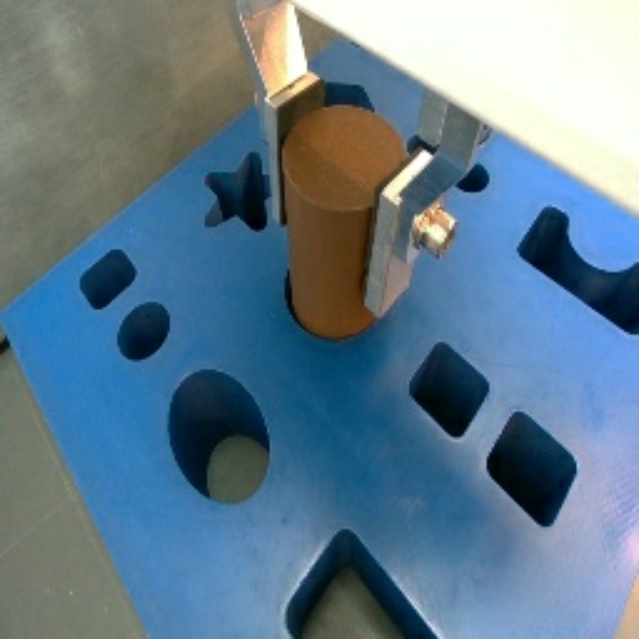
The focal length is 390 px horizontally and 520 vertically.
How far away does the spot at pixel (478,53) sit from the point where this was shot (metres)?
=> Around 0.067 m.
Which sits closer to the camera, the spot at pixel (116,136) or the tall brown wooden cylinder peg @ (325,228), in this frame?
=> The tall brown wooden cylinder peg @ (325,228), it seems.
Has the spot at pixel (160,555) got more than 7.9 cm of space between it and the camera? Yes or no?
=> yes
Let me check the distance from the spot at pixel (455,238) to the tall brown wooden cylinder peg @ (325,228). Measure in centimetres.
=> 7.7 cm or so.
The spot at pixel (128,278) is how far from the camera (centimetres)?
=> Around 19.8 cm.
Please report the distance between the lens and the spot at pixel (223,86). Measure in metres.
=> Somewhere near 0.278 m.
